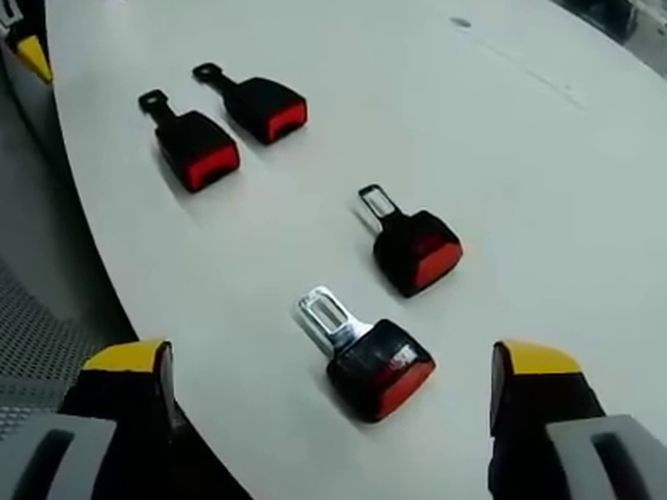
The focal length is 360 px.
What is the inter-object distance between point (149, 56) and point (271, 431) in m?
0.47

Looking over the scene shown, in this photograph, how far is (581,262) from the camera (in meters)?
0.29

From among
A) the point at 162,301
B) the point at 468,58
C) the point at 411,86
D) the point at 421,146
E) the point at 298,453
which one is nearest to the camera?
the point at 298,453

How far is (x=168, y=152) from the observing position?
0.27 m

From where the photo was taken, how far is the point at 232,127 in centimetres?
32.7

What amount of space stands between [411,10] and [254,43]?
1.154 ft

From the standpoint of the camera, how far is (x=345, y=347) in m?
0.23

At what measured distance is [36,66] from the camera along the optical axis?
0.703 ft

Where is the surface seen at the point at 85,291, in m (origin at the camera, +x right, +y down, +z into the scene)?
(-0.193, 0.040, 0.233)

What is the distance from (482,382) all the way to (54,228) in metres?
0.37

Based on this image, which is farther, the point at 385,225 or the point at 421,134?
the point at 421,134

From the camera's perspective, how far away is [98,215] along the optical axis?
25.5 centimetres

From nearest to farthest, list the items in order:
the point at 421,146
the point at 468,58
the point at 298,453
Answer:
the point at 298,453 → the point at 421,146 → the point at 468,58

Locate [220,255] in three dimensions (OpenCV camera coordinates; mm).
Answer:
(-82, 6, 254)

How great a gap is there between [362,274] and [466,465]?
0.16 meters

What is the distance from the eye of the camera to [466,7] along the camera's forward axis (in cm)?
63.0

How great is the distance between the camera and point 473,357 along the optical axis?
237 mm

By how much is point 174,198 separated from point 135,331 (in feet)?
0.38

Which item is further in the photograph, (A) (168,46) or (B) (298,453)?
(A) (168,46)

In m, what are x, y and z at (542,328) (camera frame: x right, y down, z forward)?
(0.169, 0.069, 0.253)

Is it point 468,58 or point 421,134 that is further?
point 468,58

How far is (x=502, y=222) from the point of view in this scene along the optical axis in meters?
0.31

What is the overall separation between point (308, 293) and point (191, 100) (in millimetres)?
253
